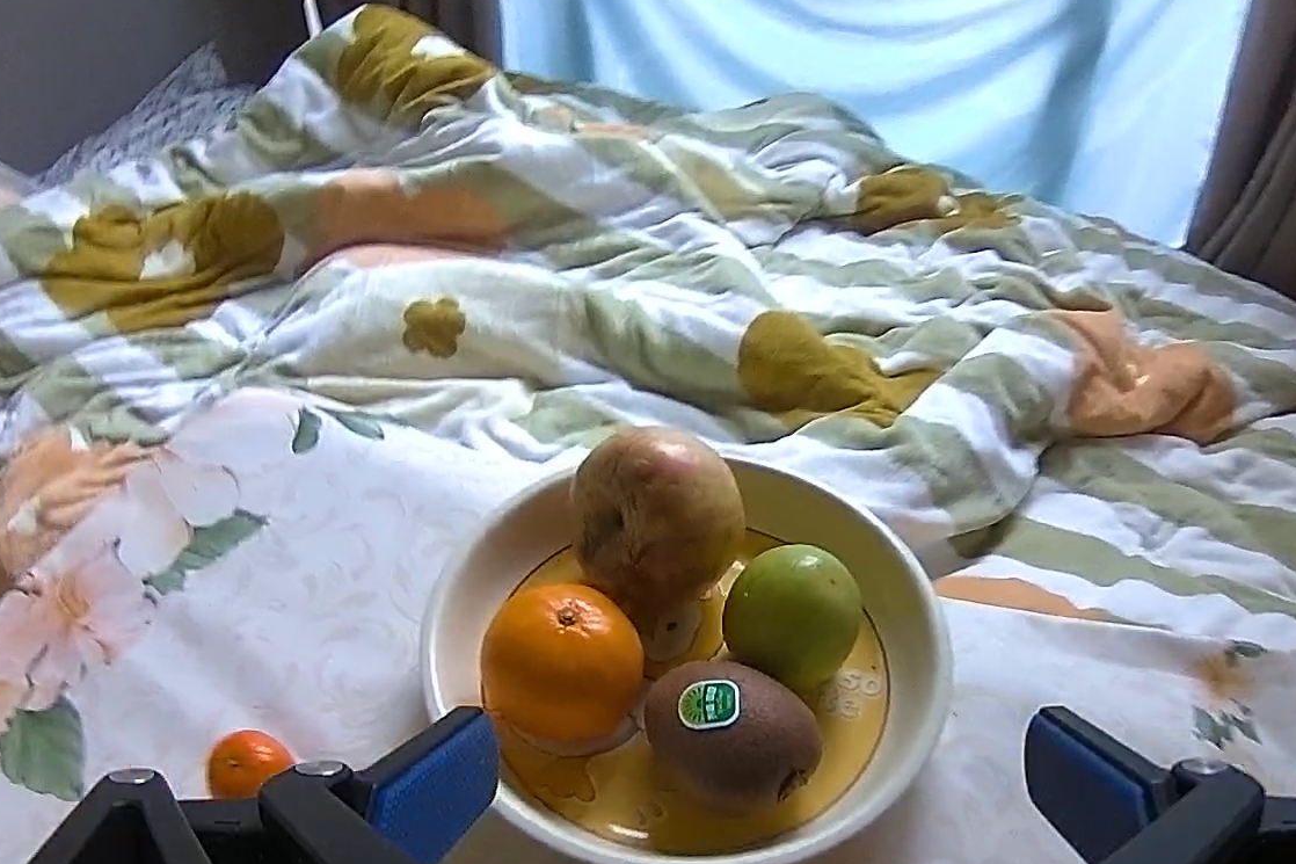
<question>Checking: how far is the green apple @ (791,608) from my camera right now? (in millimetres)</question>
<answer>305 millimetres</answer>
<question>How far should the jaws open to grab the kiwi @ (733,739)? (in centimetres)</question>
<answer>5.9 centimetres</answer>
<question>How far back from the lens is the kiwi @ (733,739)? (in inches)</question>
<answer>10.6 inches</answer>
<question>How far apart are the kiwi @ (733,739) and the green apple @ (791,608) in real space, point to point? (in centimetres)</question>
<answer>5.6 centimetres</answer>
